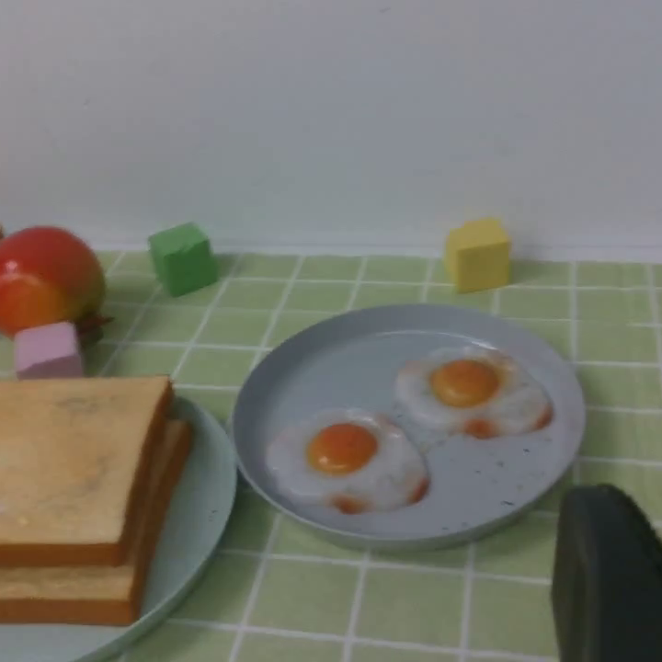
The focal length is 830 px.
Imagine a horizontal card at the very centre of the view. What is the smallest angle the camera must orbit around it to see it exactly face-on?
approximately 54 deg
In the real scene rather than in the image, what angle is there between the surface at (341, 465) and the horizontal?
approximately 11 deg
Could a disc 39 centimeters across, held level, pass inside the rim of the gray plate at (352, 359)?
no
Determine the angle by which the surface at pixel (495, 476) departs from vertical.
approximately 88 deg
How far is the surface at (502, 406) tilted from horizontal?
approximately 0 deg
